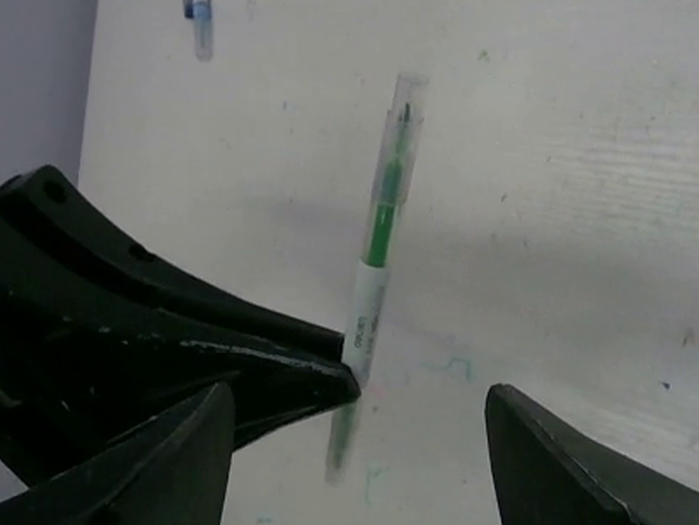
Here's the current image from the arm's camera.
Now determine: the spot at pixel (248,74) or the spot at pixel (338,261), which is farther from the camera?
The spot at pixel (248,74)
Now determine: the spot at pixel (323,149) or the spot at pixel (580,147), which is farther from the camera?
The spot at pixel (323,149)
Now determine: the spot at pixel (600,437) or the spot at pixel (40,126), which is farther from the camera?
The spot at pixel (40,126)
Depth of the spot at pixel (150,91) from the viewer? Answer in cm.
59.1 cm
